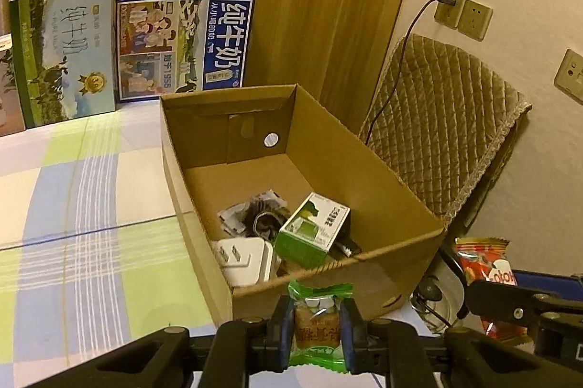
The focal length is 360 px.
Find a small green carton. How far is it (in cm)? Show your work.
Position in the image: (312, 229)
Edge pixels: (287, 219), (334, 241)
Apparent size = √((334 - 287)² + (241 - 219)²) = 52 px
True size ≈ 5.6 cm
Depth = focal length · true size / apparent size = 360 · 5.6 / 52 = 38.8 cm
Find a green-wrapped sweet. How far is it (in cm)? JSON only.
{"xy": [316, 329], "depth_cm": 12.8}
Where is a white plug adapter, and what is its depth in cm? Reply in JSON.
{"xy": [245, 260], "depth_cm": 32.4}
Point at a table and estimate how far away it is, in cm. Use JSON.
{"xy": [41, 212], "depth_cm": 39.1}
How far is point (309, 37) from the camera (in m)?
0.831
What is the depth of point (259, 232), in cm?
38.8
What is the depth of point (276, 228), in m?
0.396
